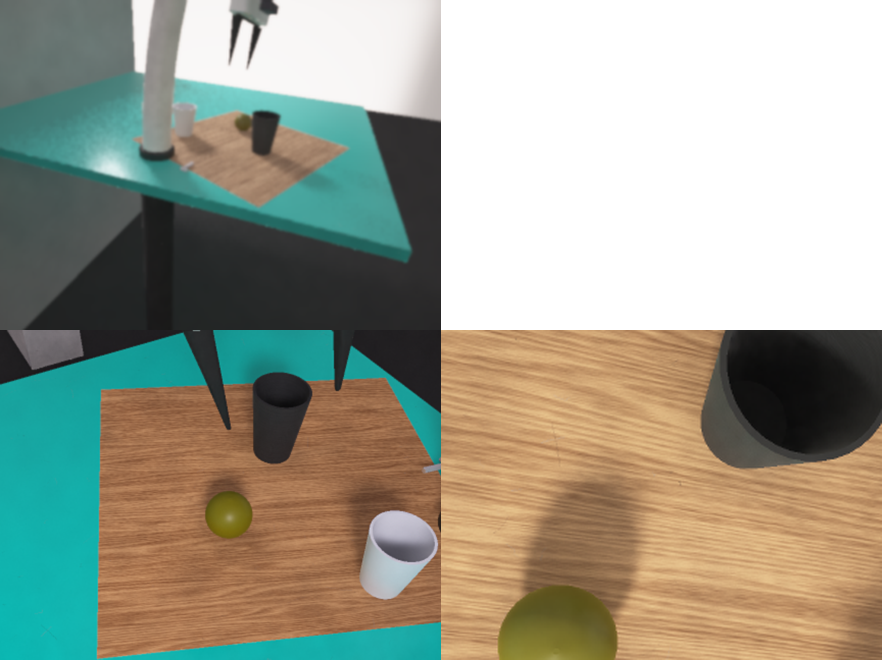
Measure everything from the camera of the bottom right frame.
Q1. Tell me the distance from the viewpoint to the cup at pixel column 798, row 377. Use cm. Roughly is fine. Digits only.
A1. 32

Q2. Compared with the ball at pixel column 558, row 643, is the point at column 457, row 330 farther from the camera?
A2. yes

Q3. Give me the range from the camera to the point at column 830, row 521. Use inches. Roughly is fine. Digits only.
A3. 14

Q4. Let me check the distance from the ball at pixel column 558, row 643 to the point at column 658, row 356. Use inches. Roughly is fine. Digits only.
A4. 7

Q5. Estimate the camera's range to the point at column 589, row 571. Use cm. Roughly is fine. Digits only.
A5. 33

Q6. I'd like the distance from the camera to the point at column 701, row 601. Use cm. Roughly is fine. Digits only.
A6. 34

